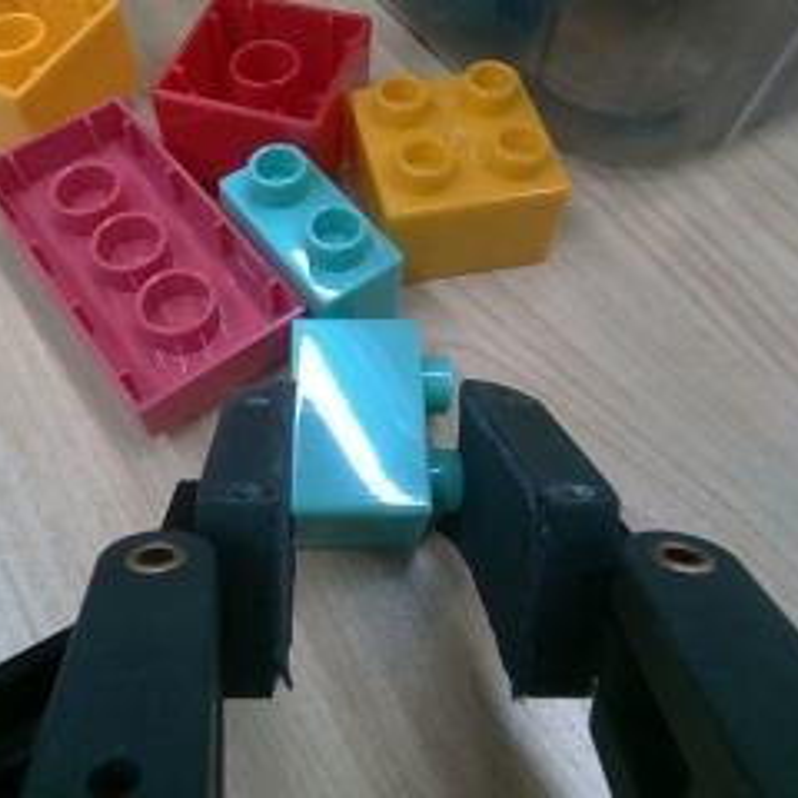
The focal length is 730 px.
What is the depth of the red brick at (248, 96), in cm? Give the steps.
True span ≈ 3.3 cm
Opposite edges: (154, 96), (347, 96)
Span in pixels = 347 − 154 = 193 px
Depth = focal length × true span / span in pixels = 730 × 3.3 / 193 = 12.5 cm
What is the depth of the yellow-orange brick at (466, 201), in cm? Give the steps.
True span ≈ 3.5 cm
Opposite edges: (447, 76), (477, 270)
Span in pixels = √((477 − 447)² + (270 − 76)²) = 196 px
Depth = focal length × true span / span in pixels = 730 × 3.5 / 196 = 13.0 cm
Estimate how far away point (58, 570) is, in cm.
10.9
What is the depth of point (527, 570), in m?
0.071
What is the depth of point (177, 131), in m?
0.130
